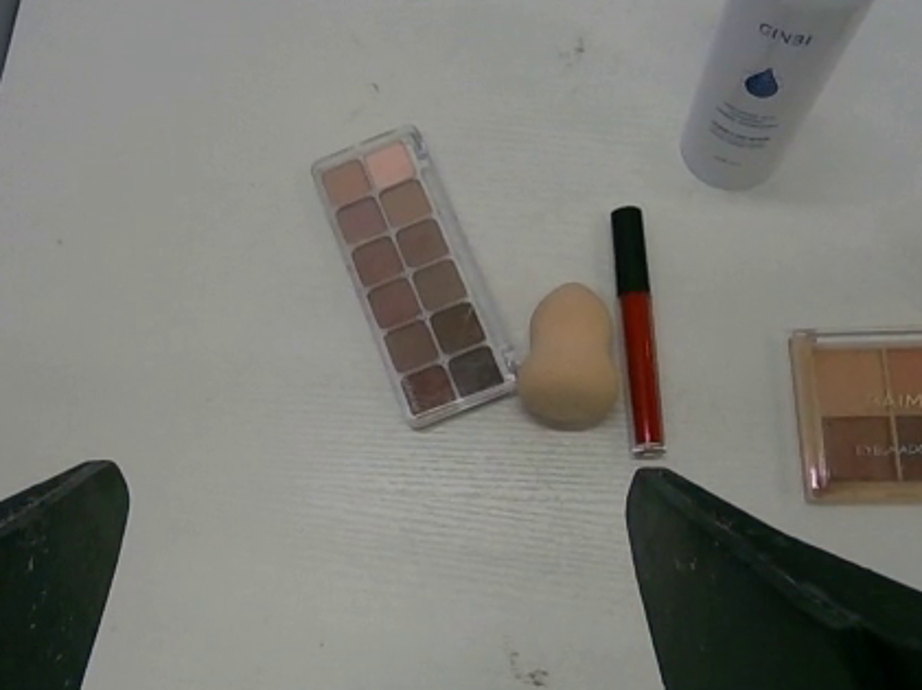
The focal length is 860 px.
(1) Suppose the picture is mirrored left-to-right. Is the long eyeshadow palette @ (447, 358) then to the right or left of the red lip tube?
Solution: Right
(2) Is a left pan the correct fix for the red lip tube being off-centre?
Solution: No
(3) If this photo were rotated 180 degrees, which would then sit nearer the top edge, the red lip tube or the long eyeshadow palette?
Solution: The long eyeshadow palette
